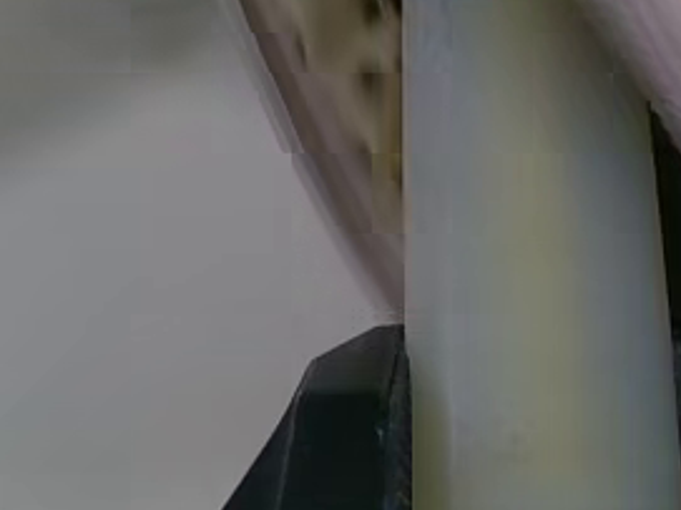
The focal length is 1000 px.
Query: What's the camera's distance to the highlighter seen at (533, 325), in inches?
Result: 3.3 inches or so.
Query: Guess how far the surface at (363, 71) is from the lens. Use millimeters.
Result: The depth is 100 millimeters.
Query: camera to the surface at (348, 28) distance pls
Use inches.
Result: The depth is 4.0 inches.
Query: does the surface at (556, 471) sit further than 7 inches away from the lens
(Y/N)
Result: N
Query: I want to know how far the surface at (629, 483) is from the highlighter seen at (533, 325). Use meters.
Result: 0.015 meters or so.
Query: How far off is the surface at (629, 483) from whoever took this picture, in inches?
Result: 3.1 inches, roughly.
